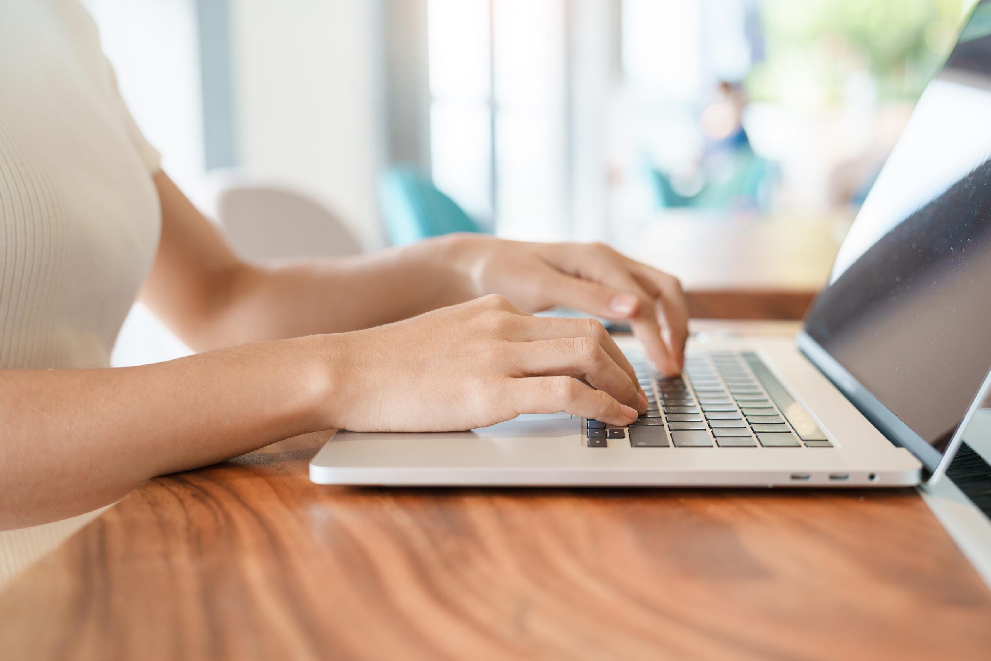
Operator: distance camera the laptop keyboard @ (715,408)
Measure in centimeters.
Robot: 43.8 centimetres
Operator: From the camera's point of view, is the spot at (377,433) more than 20 centimetres away? Reply YES or NO.
Robot: YES
Operator: From where this photo was taken, how far away is the spot at (270,286)? Measure in centimeters.
Robot: 62.1 centimetres
